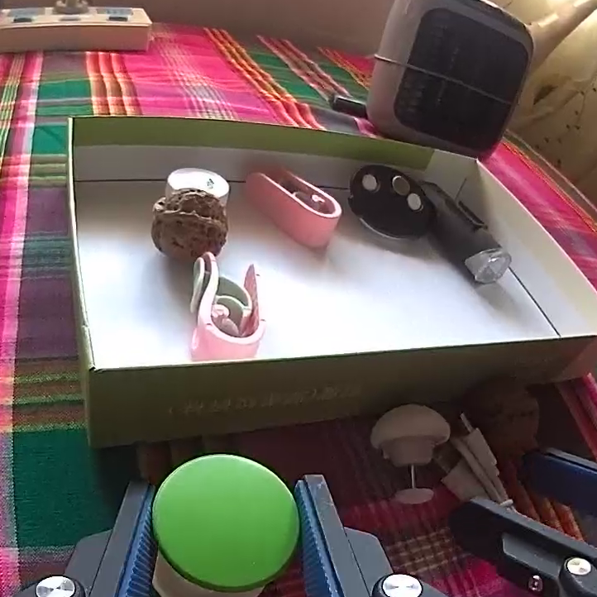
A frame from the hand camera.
Confirm or deny: the walnut at pixel (190, 226) is wider than 6.9 cm.
Options: Yes | No
No

Which object has the greater depth, the pink clip at pixel (300, 207) or the walnut at pixel (190, 226)?
Options: the walnut | the pink clip
the pink clip

How much distance separates the camera from the round green-lidded jar at pixel (222, 513)?
Options: 5.9 cm | 10.0 cm
10.0 cm

